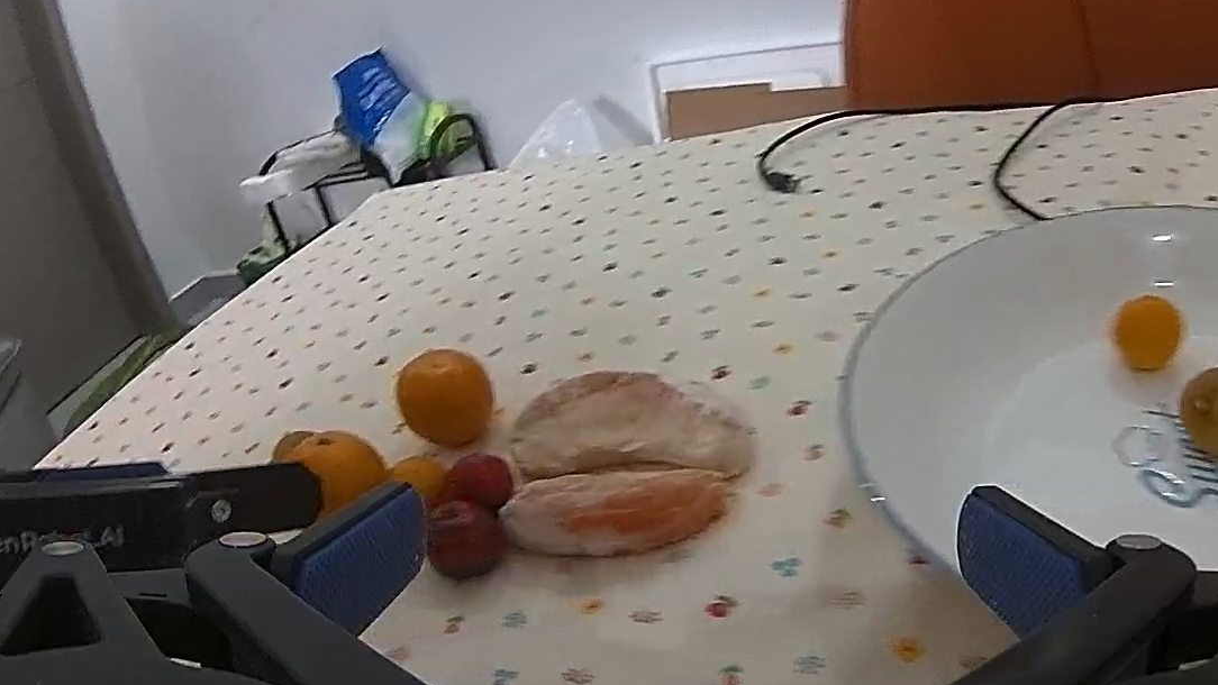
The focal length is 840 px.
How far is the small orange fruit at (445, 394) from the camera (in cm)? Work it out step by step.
True span ≈ 3.7 cm
Opposite edges: (445, 349), (445, 446)
Span in the image = 446 - 349 = 97 px
Depth = focal length * true span / span in the image = 840 * 3.7 / 97 = 32.0 cm
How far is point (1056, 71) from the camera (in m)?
0.637
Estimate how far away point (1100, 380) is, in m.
0.258
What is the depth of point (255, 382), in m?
0.407
